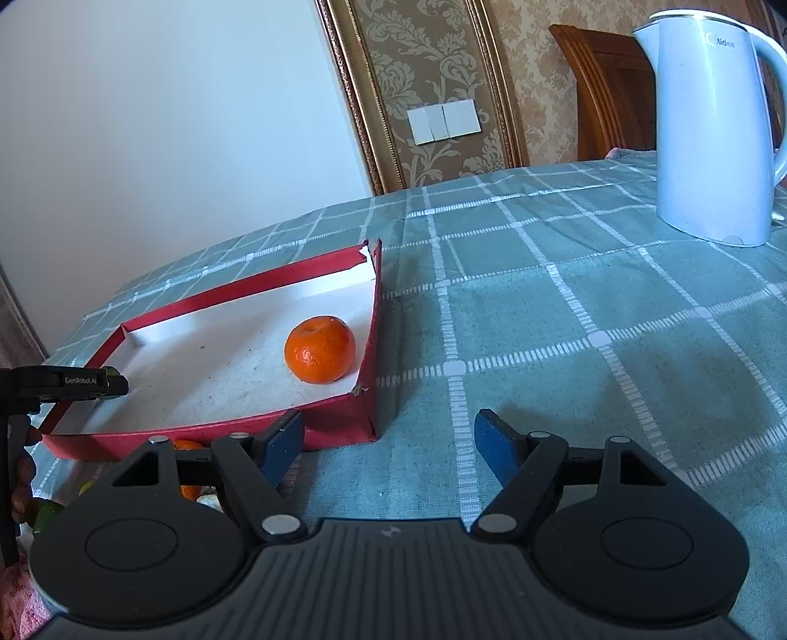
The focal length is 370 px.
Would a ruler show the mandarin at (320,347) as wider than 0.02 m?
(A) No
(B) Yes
B
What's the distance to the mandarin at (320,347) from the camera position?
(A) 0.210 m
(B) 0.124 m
A
